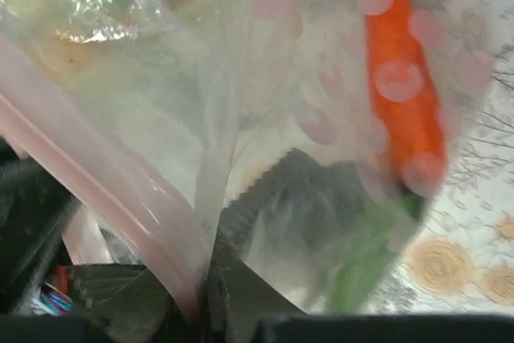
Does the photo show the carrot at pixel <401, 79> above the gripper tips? yes
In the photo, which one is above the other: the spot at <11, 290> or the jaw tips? the jaw tips
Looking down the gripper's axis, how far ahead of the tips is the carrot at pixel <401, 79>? 15.3 cm
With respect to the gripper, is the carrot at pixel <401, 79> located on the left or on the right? right
